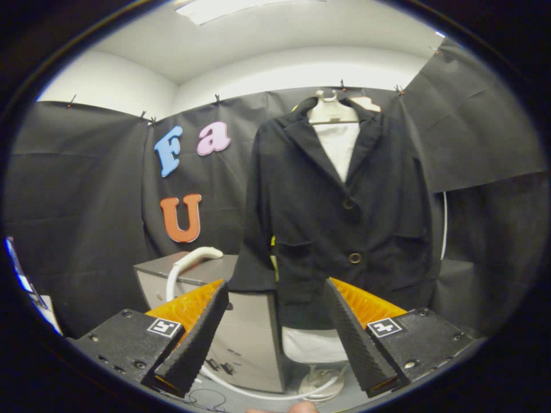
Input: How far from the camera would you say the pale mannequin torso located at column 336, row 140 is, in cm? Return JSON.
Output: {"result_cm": 42.2}
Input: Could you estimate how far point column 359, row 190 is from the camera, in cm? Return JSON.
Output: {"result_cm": 38.0}
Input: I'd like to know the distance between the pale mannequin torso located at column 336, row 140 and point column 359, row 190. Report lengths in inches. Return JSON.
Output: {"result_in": 6.3}
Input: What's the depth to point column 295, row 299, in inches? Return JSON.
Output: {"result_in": 13.8}
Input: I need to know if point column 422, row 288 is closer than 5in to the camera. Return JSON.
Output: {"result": false}
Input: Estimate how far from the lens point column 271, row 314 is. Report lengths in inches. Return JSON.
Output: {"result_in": 15.0}
